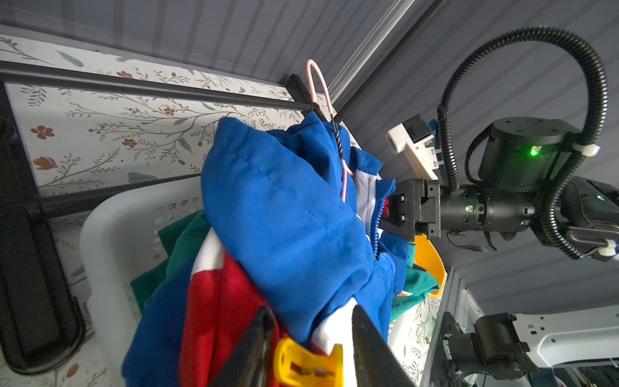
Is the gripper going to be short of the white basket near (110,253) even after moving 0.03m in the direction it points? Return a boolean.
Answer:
true
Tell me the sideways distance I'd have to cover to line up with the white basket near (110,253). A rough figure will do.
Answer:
14cm left
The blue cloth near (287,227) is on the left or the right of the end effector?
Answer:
left
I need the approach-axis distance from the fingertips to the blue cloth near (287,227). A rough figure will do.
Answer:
4cm
